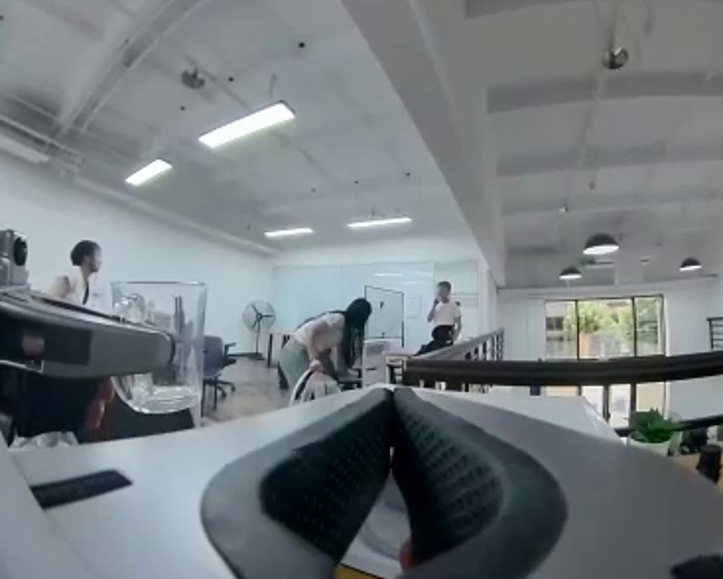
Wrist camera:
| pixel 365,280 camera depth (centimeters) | 722 |
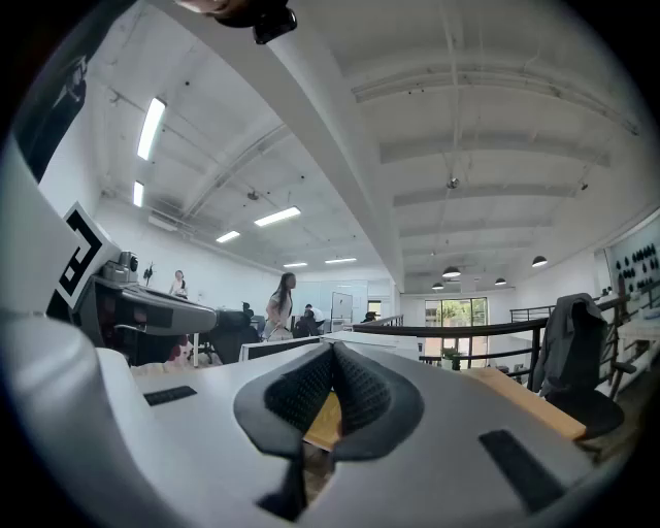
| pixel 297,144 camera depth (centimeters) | 249 |
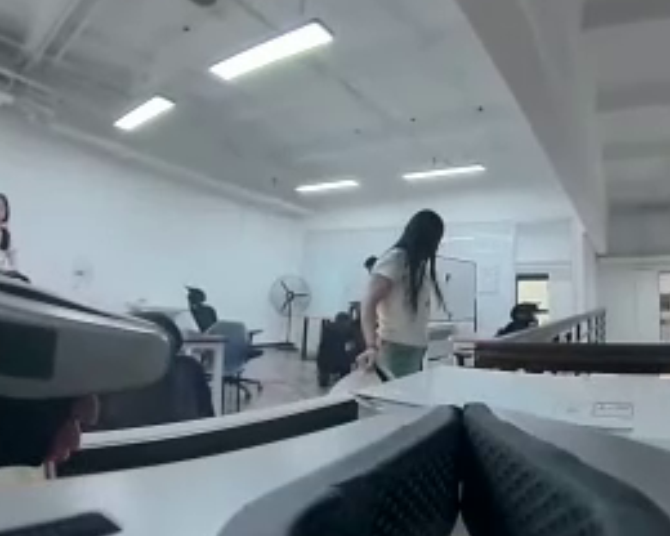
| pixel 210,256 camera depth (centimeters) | 736 |
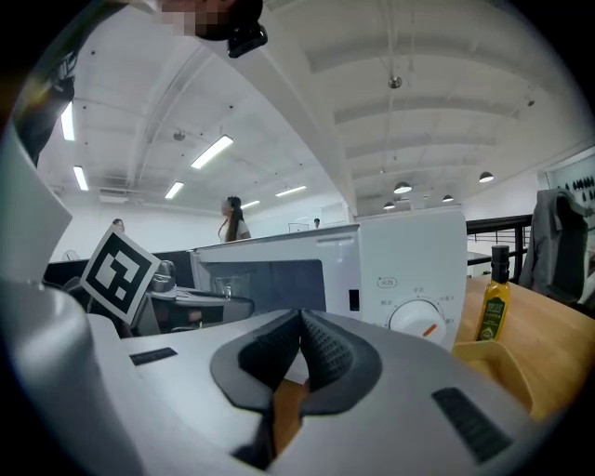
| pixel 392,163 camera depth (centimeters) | 482 |
